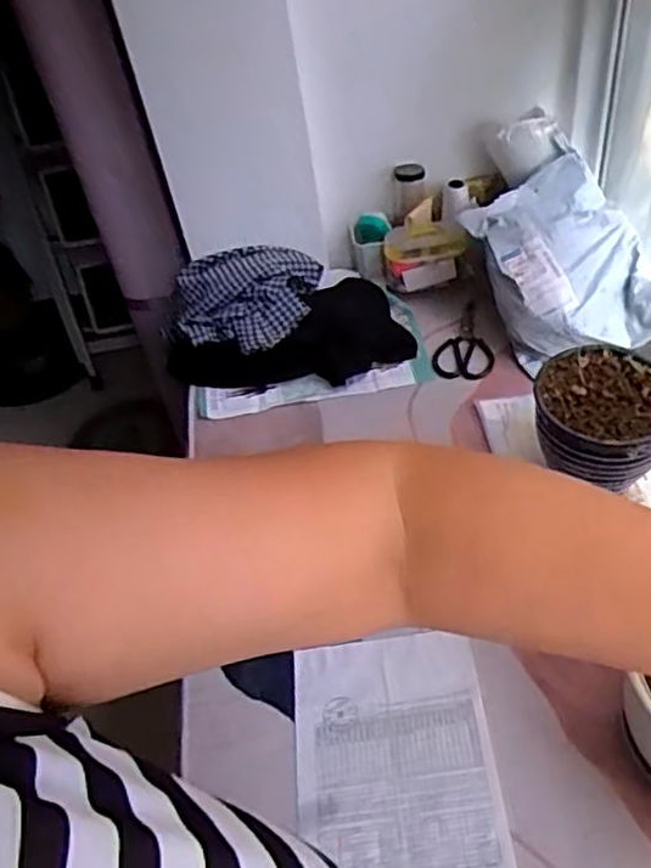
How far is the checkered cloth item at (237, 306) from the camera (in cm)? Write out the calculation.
Edge pixels: (174, 287), (319, 287)
Physical size ≈ 24.9 cm
Size in pixels = 319 - 174 = 145 px
Focal length ≈ 740 px
Depth = focal length × physical size / size in pixels = 740 × 24.9 / 145 = 127.1 cm
